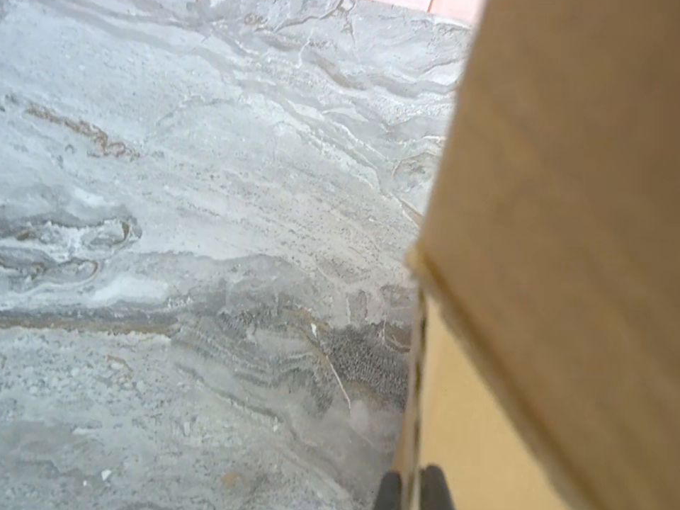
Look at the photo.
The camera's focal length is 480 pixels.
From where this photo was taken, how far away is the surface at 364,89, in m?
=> Somewhere near 0.410 meters.
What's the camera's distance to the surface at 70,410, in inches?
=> 9.5 inches.
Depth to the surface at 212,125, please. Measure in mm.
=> I'd say 351 millimeters.
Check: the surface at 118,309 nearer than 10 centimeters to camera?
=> no
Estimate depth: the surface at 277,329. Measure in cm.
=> Maybe 27.9 centimeters.
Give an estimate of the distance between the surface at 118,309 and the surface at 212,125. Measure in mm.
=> I'd say 140 millimeters.
